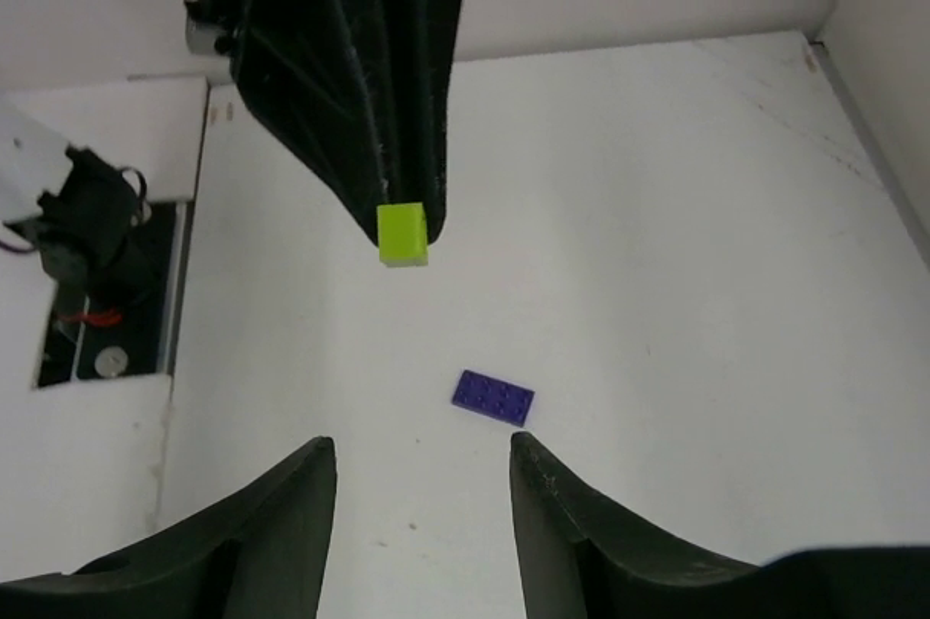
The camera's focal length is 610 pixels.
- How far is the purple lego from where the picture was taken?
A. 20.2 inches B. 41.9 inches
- A
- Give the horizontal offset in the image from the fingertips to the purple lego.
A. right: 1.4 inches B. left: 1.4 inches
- A
